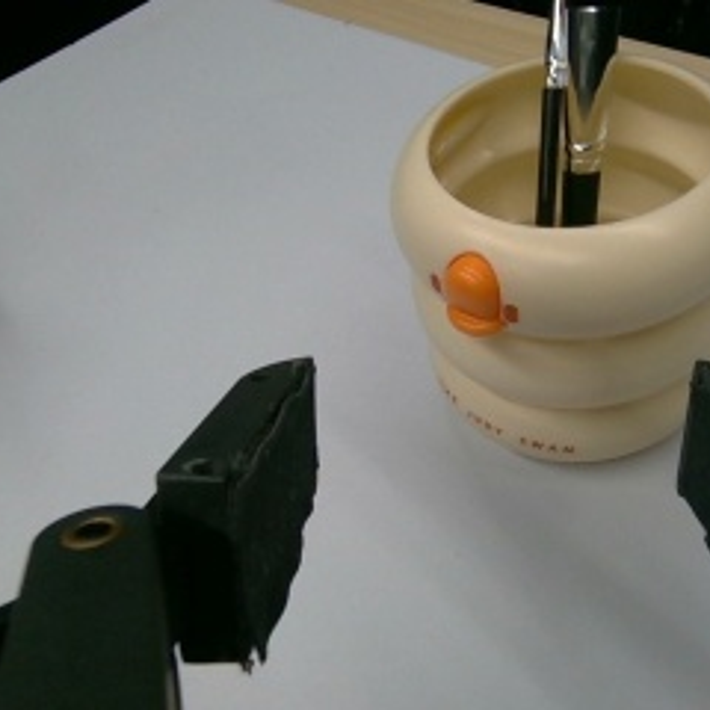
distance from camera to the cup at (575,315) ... 16 centimeters
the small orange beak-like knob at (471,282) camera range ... 15 centimeters
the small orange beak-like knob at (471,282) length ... 2 centimeters
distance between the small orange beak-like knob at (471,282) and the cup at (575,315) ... 3 centimeters
